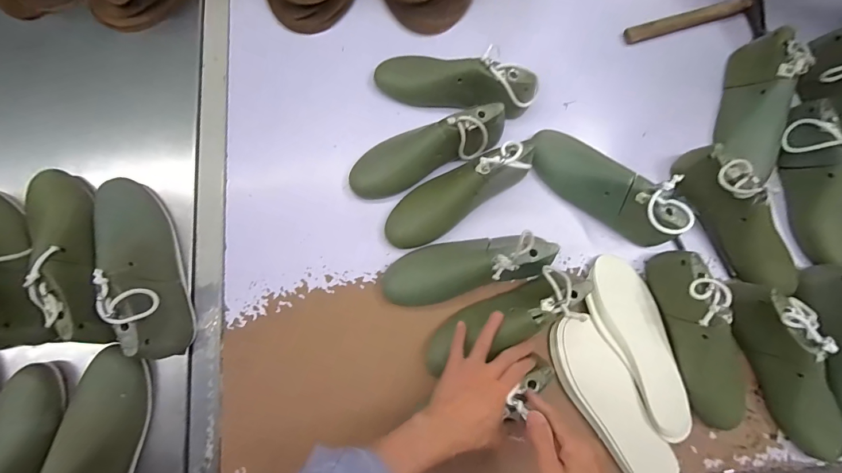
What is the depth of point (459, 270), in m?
0.46
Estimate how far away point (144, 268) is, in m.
0.46
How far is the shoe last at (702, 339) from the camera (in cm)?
49.8
